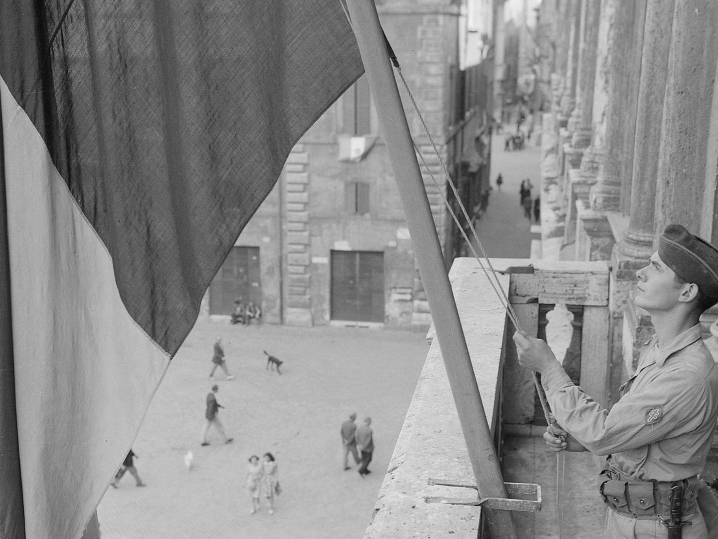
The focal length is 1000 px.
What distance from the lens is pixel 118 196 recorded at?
9.22ft

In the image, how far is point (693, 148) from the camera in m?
5.49

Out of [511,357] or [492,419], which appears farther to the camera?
[511,357]

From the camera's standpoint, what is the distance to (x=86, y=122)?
2.75 metres

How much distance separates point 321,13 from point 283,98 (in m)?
0.26

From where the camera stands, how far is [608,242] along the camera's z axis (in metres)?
8.92

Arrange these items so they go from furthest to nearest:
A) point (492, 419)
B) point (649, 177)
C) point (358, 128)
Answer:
point (358, 128) > point (649, 177) > point (492, 419)

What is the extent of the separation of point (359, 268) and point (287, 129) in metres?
21.0

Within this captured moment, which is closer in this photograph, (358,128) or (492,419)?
(492,419)

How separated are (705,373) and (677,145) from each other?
2.86 meters

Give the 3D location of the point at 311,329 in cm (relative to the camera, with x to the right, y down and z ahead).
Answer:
(-114, 144, 2415)

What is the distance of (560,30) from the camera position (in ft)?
122

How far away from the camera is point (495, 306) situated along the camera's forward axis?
18.5ft

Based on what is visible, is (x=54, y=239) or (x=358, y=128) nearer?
(x=54, y=239)

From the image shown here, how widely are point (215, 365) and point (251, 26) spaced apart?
1830 centimetres

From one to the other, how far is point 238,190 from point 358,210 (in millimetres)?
20619

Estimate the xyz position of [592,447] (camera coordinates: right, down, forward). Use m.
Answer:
(0.71, 0.54, 3.00)

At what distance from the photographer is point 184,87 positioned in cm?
281

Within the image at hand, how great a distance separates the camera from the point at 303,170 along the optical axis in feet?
77.3

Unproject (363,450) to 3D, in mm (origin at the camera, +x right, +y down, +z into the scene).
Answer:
(74, 2811, 15458)

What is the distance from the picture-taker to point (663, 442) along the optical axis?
10.3ft

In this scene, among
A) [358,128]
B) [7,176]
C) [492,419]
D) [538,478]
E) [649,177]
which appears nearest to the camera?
[7,176]

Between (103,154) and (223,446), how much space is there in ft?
48.2
